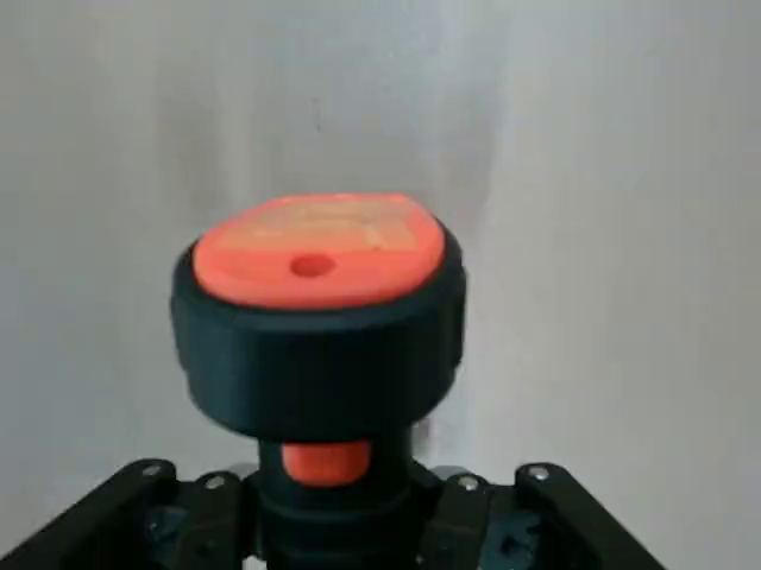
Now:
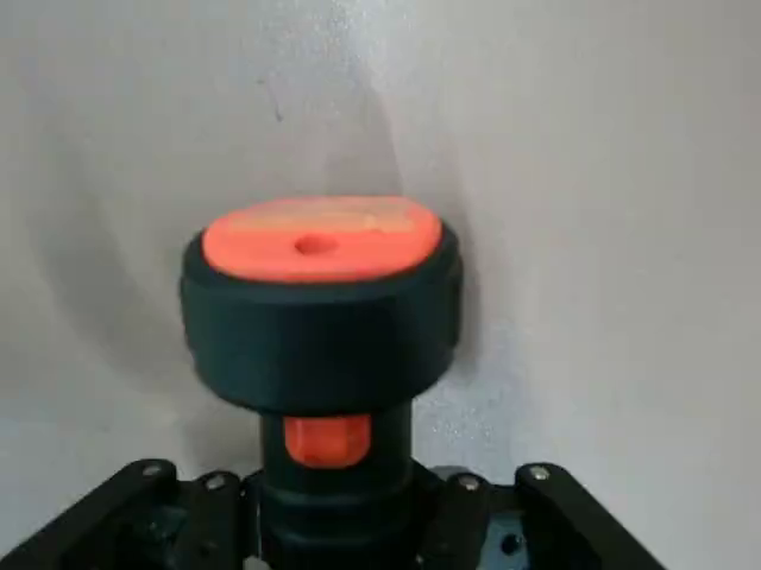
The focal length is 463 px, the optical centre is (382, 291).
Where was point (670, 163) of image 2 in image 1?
[579, 251]
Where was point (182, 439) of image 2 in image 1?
[168, 343]
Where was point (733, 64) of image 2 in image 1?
[636, 198]
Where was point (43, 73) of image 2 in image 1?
[161, 51]
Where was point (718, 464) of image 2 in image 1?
hidden
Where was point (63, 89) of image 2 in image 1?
[171, 66]
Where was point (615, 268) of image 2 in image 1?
[521, 314]
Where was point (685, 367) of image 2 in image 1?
[553, 401]
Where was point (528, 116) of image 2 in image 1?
[490, 188]
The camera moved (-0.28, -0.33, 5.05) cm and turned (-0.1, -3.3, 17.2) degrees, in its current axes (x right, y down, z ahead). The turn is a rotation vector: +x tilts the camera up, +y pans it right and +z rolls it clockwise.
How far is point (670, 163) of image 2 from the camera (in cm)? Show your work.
Match in image 1: (579, 251)
Lens distortion: small
Without the rotation = (579, 251) rotated by (0.1, 3.3, -17.2) degrees = (589, 187)
Parallax in x = 589 - 670 = -81 px
Pixels from centre = 589 - 382 = 207 px
Depth = (focal length * move right - pixels from centre * move ahead) / parallax = (463 * (-0.28) - 207 * 5.05) / (-81) = (-129.64 - 1045.35) / (-81) = -1174.99 / (-81) = 14.5 cm
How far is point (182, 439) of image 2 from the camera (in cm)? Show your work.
Match in image 1: (168, 343)
Lens distortion: small
Without the rotation = (168, 343) rotated by (0.1, 3.3, -17.2) degrees = (223, 397)
Parallax in y = 397 - 439 = -42 px
Pixels from centre = 397 - 291 = 106 px
Depth = (focal length * move down - pixels from centre * move ahead) / parallax = (463 * (-0.33) - 106 * 5.05) / (-42) = (-152.79 - 535.3) / (-42) = -688.09 / (-42) = 16.4 cm
